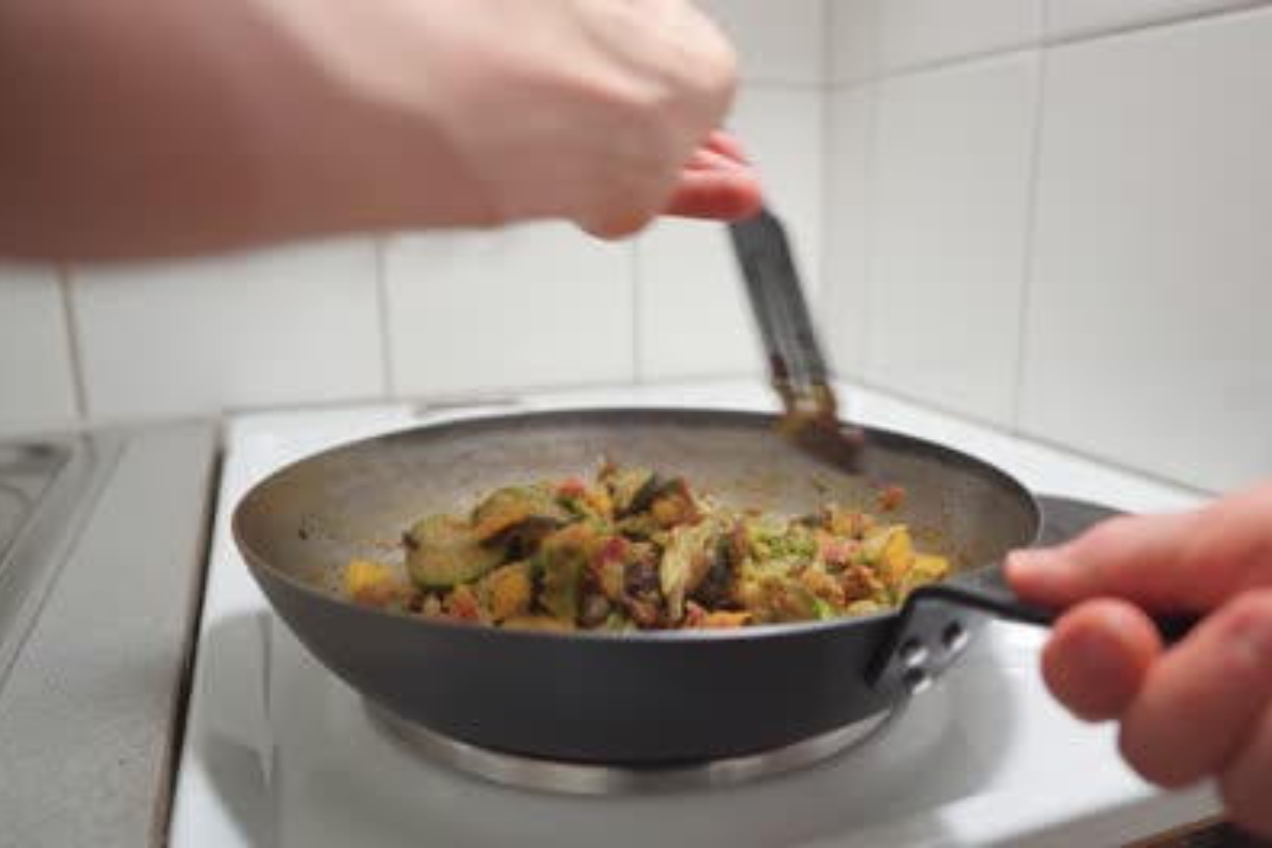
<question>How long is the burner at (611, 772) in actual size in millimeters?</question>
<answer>Roughly 173 millimeters at its longest.</answer>
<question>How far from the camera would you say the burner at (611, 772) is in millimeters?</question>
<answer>437 millimeters, roughly.</answer>
